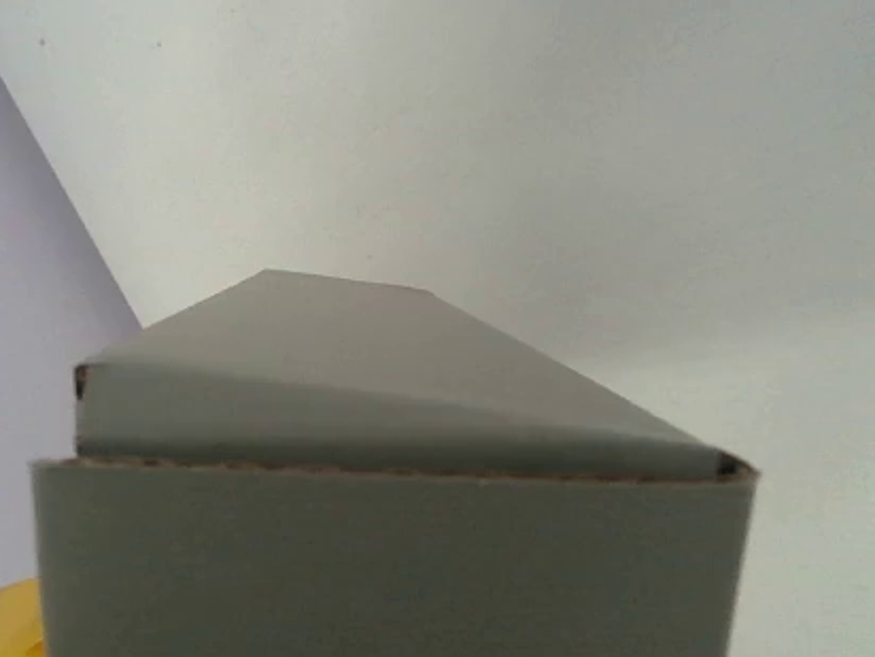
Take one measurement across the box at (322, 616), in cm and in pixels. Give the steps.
True size ≈ 4.1 cm
Edge pixels: (45, 616), (731, 616)
Apparent size = 731 - 45 = 686 px
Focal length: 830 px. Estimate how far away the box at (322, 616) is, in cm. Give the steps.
Depth = focal length × true size / apparent size = 830 × 4.1 / 686 = 5.0 cm
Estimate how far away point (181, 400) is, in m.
0.05
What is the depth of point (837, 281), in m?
0.20
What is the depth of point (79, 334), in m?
0.75
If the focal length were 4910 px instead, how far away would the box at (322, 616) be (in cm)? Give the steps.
Depth = focal length × true size / apparent size = 4910 × 4.1 / 686 = 29.3 cm
